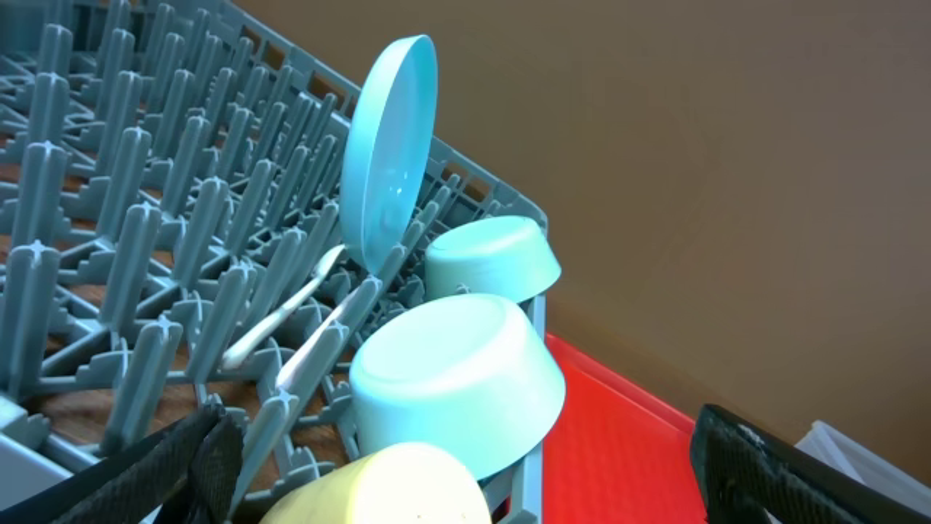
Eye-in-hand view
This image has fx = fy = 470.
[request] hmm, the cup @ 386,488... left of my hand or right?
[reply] Left.
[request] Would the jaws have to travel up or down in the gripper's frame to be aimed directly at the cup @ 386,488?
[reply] Down.
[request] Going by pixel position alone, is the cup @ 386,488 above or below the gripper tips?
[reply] Below.
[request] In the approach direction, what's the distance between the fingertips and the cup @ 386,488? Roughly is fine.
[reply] 3 centimeters.
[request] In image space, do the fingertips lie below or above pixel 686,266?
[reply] Below.
